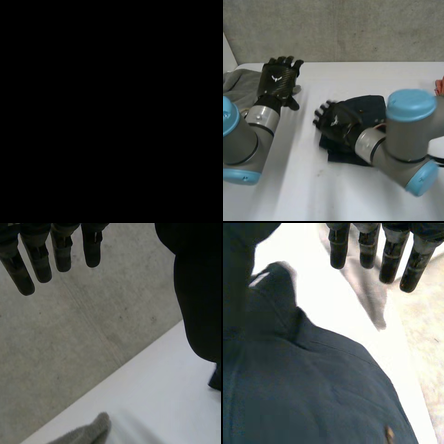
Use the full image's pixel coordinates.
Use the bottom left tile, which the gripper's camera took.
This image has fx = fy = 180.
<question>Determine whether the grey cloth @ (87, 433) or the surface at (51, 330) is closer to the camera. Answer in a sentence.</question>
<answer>Between the grey cloth @ (87, 433) and the surface at (51, 330), the one that comes first in depth is the grey cloth @ (87, 433).</answer>
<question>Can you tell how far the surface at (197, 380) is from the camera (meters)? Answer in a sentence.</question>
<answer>Along the camera's viewing axis, the surface at (197, 380) is 0.343 meters out.</answer>
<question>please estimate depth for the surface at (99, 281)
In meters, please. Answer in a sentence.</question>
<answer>In camera coordinates, the surface at (99, 281) has a depth of 0.669 meters.</answer>
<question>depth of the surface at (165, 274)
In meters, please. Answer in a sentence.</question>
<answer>The range from the camera to the surface at (165, 274) is 0.756 meters.</answer>
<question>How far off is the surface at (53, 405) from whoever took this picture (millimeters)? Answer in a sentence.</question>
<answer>From where the picture was taken, the surface at (53, 405) is about 594 millimeters away.</answer>
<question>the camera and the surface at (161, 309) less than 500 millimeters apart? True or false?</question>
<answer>False</answer>
